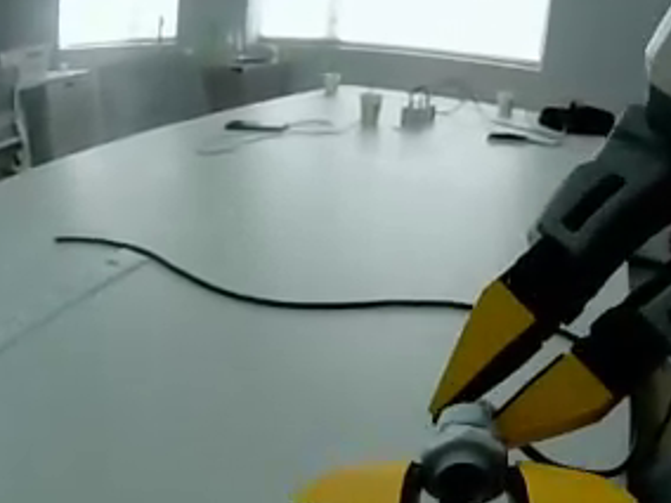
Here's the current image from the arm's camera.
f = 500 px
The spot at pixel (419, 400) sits forty centimetres from the camera.
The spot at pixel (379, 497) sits ten centimetres from the camera.
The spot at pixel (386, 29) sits two hundred sixty centimetres from the camera.
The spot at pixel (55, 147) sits three hundred twenty-five centimetres from the camera.
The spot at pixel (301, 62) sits two hundred ninety-one centimetres from the camera.
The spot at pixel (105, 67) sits one hundred seventy-eight centimetres from the camera.
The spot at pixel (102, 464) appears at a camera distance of thirty-three centimetres.
